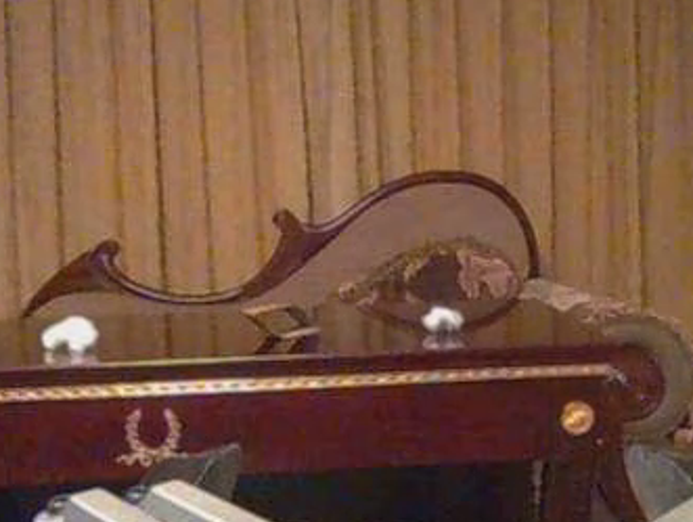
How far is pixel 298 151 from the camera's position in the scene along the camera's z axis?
311.1 centimetres

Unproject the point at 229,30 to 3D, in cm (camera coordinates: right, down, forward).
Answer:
(-43.1, -85.6, 308.3)

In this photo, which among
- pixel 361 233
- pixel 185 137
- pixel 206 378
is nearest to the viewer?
pixel 206 378

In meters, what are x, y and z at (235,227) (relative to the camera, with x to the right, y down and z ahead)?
(-0.416, -0.127, 3.144)

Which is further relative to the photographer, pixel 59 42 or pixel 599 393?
pixel 59 42

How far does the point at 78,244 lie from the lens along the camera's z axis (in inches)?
123.22

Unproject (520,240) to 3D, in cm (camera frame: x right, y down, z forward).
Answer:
(56.0, -6.7, 260.4)

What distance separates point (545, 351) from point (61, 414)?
0.606m

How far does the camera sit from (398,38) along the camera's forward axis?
3.104 m

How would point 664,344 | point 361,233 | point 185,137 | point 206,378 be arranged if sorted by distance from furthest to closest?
point 185,137
point 361,233
point 664,344
point 206,378

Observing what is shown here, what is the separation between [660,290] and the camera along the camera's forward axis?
319.4 centimetres

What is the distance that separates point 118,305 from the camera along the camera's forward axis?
2.573 m

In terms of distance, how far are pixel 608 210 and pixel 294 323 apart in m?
2.297

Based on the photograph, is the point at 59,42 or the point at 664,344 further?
the point at 59,42

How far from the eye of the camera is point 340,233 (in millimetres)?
2625

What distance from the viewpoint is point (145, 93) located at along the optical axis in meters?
3.092

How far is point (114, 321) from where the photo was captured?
136.0cm

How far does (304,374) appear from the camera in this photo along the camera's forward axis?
1.021 m

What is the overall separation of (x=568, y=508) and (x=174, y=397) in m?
0.539

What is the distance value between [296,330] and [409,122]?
2074 millimetres

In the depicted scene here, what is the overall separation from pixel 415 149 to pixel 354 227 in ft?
2.153

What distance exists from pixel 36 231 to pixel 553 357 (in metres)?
2.543

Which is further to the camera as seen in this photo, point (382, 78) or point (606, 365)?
point (382, 78)
